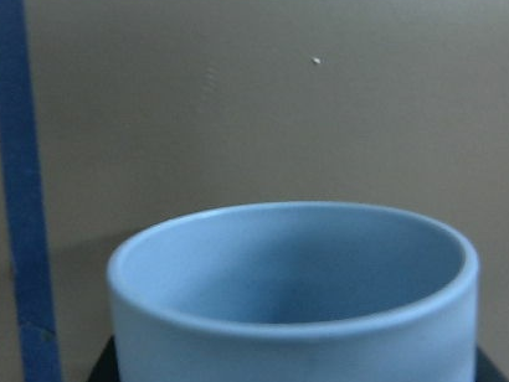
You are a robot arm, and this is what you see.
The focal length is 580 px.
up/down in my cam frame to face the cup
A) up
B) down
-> A
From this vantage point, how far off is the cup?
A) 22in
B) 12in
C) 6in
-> C
